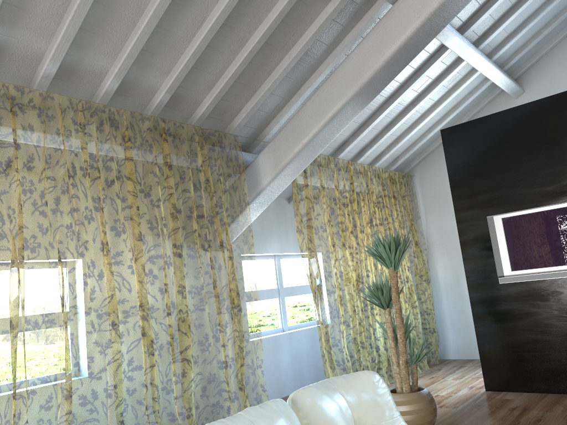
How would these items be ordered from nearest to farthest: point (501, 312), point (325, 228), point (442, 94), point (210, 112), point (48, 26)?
point (48, 26), point (210, 112), point (501, 312), point (442, 94), point (325, 228)

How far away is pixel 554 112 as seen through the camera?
4391 millimetres

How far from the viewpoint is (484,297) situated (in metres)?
4.71

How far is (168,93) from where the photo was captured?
12.1 feet

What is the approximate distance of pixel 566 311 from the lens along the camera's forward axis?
426cm

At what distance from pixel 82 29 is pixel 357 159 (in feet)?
12.3

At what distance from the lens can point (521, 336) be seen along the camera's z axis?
4.48 m

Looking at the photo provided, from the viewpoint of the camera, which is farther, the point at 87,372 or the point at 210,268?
the point at 210,268

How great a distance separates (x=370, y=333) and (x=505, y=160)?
25.3 feet

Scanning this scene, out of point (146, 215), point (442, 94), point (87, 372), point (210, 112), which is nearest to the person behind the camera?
point (210, 112)

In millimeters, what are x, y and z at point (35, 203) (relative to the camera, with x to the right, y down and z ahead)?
(-4103, -142, 8131)

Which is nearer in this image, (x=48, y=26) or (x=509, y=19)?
(x=48, y=26)

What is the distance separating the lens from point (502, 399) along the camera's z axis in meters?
4.32

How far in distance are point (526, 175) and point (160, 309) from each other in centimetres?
624

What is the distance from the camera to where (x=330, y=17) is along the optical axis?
3.81 meters

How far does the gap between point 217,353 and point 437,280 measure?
13.8 ft

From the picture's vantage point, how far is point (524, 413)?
3834 millimetres

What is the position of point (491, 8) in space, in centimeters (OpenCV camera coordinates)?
(198, -195, 468)

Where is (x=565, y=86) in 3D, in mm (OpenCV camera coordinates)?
(3353, -1497, 5836)

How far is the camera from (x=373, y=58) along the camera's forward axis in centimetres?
378

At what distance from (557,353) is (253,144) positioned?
3341mm

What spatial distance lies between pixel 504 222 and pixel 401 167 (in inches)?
99.7

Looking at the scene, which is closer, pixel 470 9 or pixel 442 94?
pixel 470 9
